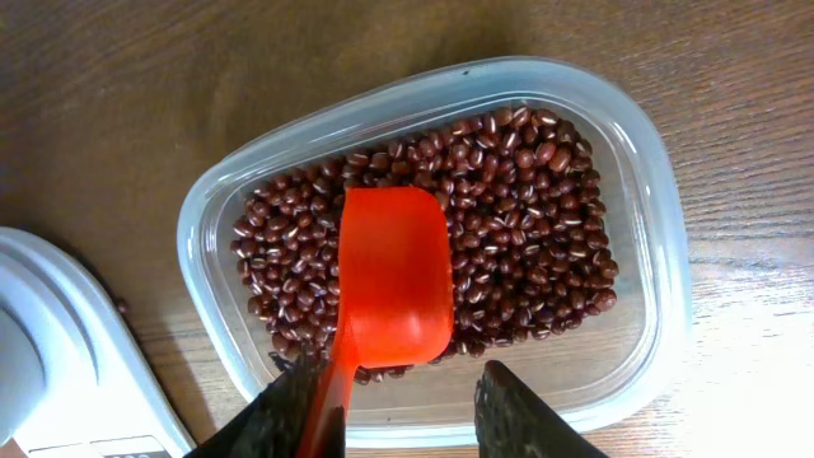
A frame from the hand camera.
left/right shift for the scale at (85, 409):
8.3 inches left
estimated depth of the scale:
10.6 inches
